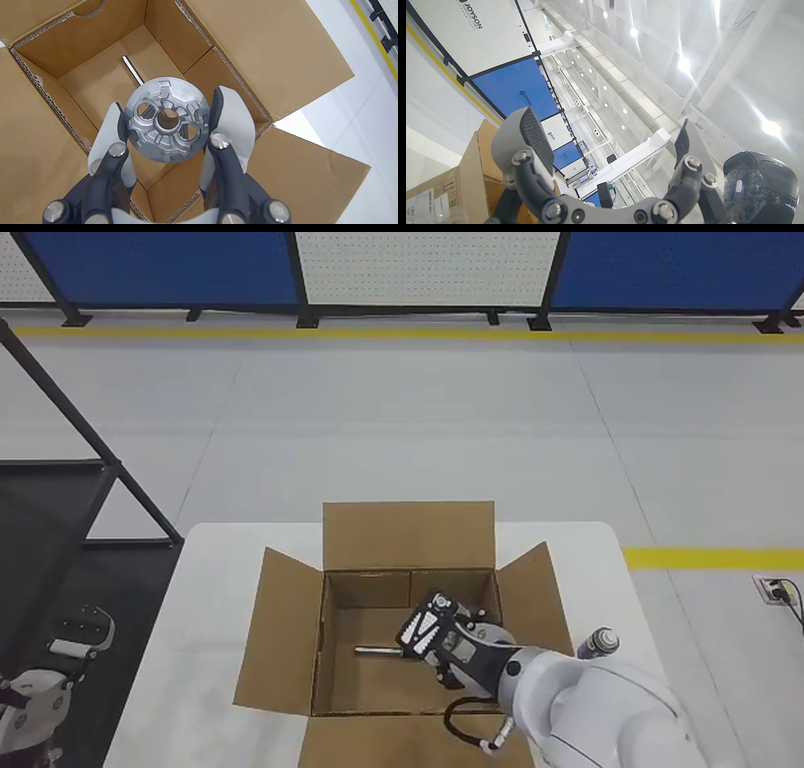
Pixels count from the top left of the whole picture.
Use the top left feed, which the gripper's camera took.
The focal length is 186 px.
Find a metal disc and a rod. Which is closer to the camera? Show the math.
Metal disc: pixel (149, 120), depth ≈ 11.8 cm
Rod: pixel (131, 70), depth ≈ 38.9 cm
Compare the depths: 11.8 < 38.9
Closer: metal disc
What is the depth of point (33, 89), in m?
0.217
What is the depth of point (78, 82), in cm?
37.5
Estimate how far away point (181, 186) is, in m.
0.292
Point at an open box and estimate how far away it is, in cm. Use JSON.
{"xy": [241, 5], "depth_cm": 25.1}
